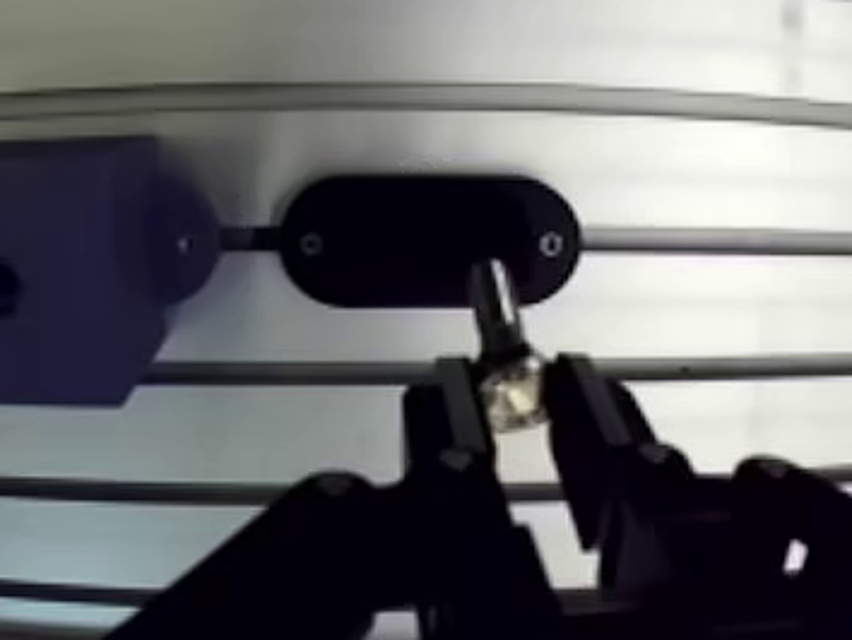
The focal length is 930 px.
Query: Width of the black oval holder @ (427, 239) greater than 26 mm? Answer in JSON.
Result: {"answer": true}
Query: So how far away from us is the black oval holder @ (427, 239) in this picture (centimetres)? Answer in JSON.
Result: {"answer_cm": 31.3}
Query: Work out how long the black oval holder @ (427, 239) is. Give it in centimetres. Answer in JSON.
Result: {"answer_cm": 11.7}
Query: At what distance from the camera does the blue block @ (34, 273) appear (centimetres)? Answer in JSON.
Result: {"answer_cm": 25.6}
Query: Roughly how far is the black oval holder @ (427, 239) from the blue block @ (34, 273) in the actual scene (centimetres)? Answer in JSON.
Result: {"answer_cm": 13.1}
